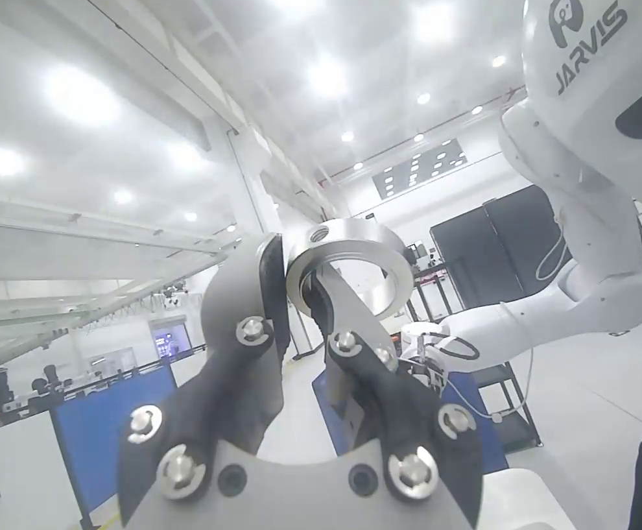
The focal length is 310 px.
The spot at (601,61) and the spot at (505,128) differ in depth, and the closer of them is the spot at (601,61).
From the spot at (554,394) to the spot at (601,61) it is 2.5m.
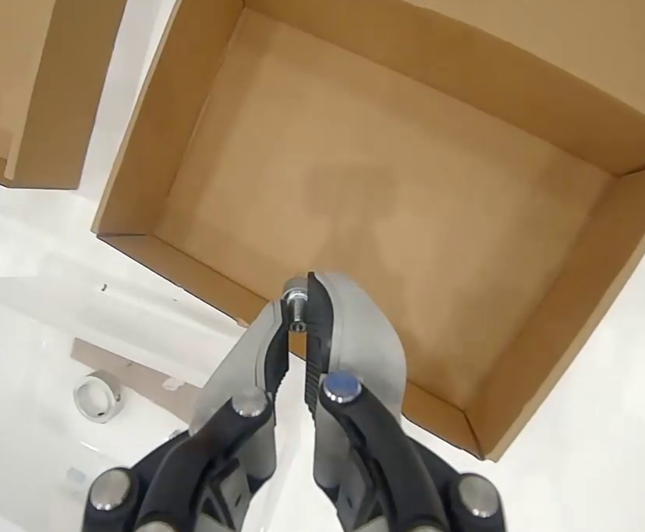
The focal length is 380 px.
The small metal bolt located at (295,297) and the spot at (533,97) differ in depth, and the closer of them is the small metal bolt located at (295,297).
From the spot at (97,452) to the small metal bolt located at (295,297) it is 0.4m.
